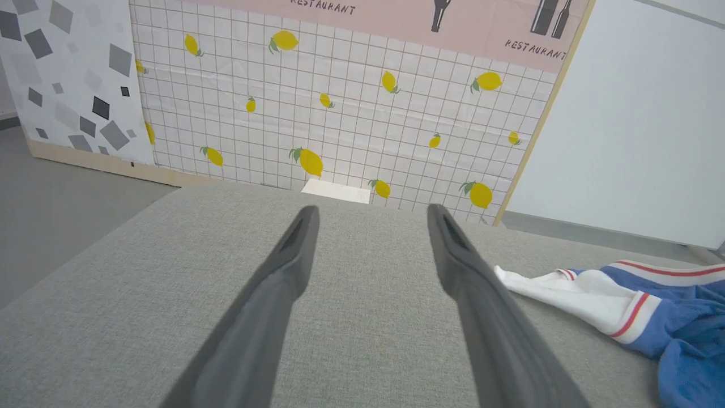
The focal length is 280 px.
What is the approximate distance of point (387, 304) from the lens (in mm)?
259

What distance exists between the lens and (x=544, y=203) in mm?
1092

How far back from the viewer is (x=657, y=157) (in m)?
0.974

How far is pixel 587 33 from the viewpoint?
2.721 ft

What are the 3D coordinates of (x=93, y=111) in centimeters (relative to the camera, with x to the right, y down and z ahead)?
(-88.0, -27.3, 88.9)

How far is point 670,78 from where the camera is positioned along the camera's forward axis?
858 mm

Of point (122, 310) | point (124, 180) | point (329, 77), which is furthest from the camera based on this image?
point (124, 180)

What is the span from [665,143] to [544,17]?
73.7 cm

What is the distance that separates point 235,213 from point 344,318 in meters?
0.213

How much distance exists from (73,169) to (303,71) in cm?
95.3

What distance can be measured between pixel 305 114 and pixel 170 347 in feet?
2.377

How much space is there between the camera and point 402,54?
742 millimetres

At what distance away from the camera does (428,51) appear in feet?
2.405

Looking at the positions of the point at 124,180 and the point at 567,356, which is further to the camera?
the point at 124,180

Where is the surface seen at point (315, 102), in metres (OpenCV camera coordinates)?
(-0.133, -0.270, 0.818)

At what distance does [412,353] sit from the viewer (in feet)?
0.718

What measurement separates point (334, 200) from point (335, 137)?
1.555 feet

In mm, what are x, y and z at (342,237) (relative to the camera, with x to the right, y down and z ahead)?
(-23, 51, 342)

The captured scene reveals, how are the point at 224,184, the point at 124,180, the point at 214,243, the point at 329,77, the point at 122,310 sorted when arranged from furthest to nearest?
the point at 124,180
the point at 329,77
the point at 224,184
the point at 214,243
the point at 122,310

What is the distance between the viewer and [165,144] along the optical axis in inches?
36.28

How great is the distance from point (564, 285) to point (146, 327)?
1.316ft

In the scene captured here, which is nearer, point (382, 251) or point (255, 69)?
point (382, 251)

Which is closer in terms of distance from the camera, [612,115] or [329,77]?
[329,77]
